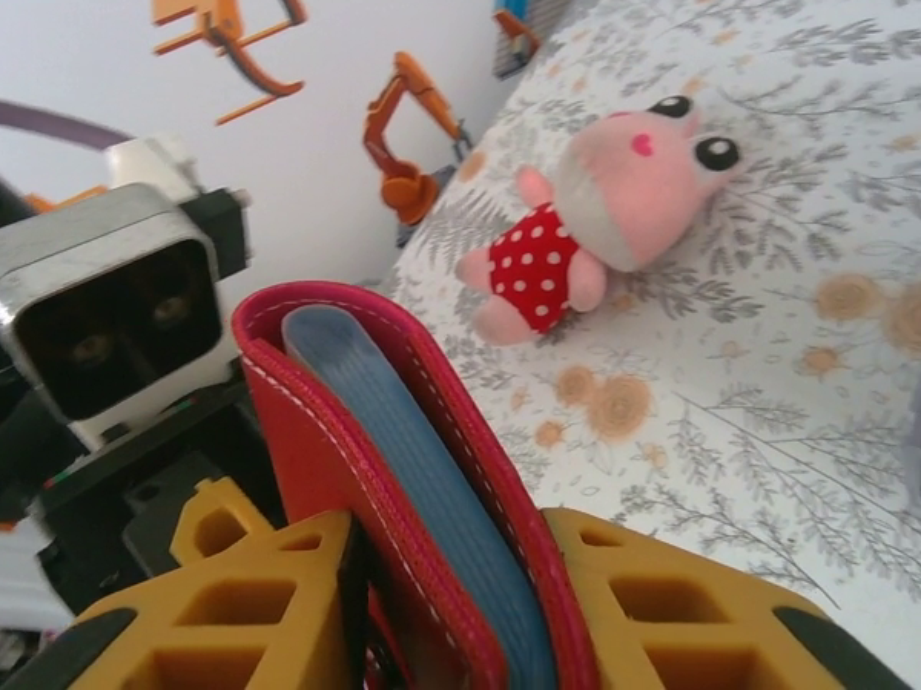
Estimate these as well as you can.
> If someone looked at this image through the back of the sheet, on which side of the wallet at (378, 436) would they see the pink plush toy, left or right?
left
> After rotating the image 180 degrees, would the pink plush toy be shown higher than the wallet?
no
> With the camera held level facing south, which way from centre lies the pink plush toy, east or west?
west
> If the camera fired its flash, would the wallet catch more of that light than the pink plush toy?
yes
